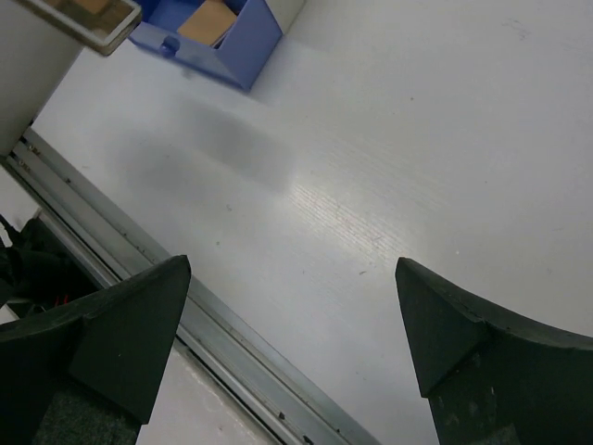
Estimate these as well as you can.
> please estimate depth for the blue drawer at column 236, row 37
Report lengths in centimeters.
37.5
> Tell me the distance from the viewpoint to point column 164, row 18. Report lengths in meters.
0.509
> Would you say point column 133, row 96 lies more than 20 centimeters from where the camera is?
yes
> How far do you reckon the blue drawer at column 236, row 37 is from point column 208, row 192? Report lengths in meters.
0.168
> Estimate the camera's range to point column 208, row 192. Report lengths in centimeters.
41.9
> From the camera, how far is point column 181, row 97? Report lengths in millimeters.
468
